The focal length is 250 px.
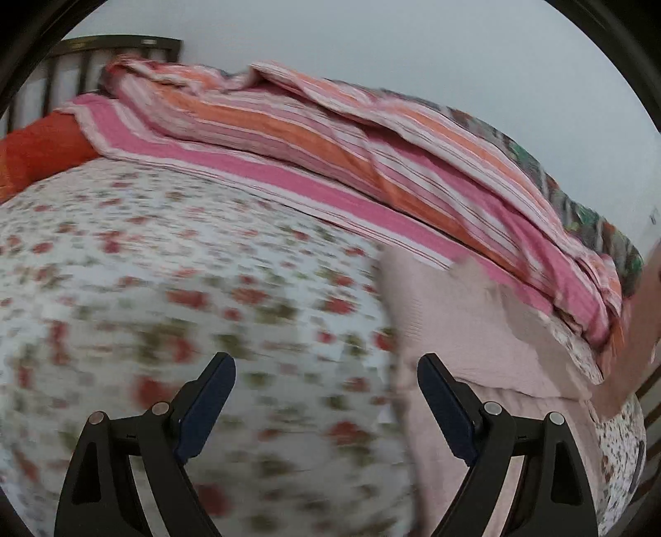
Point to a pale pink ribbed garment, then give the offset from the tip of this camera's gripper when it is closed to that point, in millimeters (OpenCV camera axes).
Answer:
[463,331], offset (142, 16, 101)

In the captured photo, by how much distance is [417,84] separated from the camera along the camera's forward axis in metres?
0.427

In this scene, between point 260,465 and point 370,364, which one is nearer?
point 260,465

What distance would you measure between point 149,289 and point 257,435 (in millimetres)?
127

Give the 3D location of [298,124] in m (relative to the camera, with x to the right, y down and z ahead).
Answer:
(-0.047, -0.255, 0.349)

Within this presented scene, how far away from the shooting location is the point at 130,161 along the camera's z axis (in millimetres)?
302

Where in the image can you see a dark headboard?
(83, 72)

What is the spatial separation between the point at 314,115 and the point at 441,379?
0.406 m

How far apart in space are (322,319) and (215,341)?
8.3 cm

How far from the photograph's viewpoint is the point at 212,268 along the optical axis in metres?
0.193

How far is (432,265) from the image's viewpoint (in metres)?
0.335

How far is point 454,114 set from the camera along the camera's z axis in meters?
0.396

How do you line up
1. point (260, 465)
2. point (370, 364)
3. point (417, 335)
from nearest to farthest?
point (260, 465), point (370, 364), point (417, 335)

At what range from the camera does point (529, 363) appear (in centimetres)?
22.2

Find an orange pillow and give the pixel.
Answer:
(41, 149)

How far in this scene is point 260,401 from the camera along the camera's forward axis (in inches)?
5.16

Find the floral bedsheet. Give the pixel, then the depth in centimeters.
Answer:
[145,269], 16.4 centimeters

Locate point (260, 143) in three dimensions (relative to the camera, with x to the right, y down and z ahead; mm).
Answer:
(-115, -240, 376)

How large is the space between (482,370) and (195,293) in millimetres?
255

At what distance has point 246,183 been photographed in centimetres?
33.4

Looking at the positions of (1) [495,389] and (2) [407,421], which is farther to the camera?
(1) [495,389]
